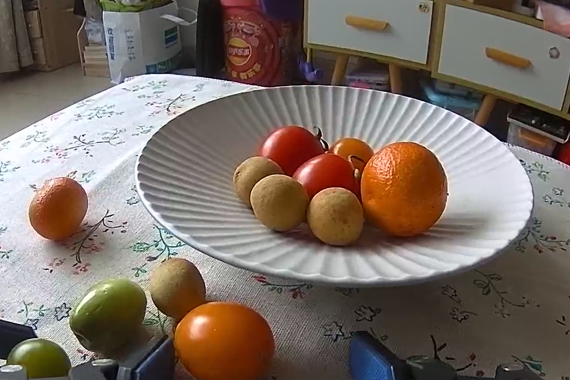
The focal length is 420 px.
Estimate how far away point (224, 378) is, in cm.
13.9
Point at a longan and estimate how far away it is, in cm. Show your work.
Position in the image: (177, 279)
Edge pixels: (153, 303), (199, 271)
Span in pixels = sqrt((199 - 153)**2 + (303 - 271)**2) = 56 px
True span ~ 2.3 cm
Distance = focal length * true span / span in pixels = 420 * 2.3 / 56 = 17.2 cm
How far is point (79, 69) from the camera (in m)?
1.797
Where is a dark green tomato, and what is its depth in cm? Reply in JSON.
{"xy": [39, 357], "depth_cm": 13.4}
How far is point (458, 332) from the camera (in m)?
0.167
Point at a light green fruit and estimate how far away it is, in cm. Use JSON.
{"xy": [108, 315], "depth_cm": 15.3}
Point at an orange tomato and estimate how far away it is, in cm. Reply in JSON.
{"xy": [224, 345], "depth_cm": 13.8}
